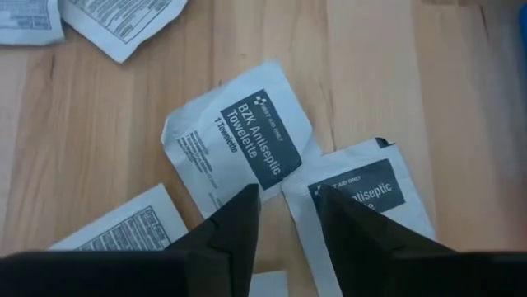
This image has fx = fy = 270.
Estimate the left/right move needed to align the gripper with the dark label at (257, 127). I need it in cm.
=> 1.3 centimeters left.
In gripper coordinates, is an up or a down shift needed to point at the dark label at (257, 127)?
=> Up.
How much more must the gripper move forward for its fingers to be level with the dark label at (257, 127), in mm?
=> 7 millimeters.
